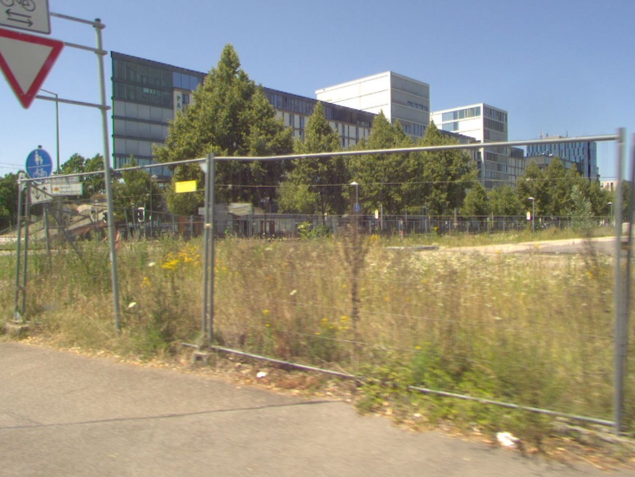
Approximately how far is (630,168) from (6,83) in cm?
605

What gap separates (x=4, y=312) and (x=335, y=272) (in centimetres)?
467

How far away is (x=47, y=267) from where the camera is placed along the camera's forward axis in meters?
8.13

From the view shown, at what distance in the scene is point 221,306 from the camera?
5501mm

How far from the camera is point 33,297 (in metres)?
7.31

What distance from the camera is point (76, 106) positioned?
5890 millimetres

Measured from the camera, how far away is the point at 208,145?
34.8 metres

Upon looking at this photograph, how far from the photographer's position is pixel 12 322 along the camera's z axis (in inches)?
271

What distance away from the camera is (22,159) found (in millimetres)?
9853

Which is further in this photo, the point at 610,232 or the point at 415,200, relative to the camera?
the point at 415,200

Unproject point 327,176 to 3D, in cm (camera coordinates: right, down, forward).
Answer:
(88, -562, 4960)

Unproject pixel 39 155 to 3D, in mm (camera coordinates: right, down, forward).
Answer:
(-5233, -1494, 9802)

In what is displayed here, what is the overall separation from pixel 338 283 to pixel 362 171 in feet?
153

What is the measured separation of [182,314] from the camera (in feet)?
19.0

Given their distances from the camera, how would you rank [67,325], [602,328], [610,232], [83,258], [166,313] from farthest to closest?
[83,258] > [67,325] > [166,313] > [602,328] > [610,232]

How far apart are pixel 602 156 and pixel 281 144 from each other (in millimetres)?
34186

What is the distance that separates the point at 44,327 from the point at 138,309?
62.5 inches

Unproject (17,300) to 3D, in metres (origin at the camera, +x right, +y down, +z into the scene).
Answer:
(-4.17, 0.83, 7.30)

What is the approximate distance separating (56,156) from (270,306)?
3198cm

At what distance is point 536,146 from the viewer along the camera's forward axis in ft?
11.5

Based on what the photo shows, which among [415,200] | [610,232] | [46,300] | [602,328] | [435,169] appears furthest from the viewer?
[435,169]

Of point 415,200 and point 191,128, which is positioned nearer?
point 191,128

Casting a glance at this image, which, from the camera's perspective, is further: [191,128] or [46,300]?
[191,128]
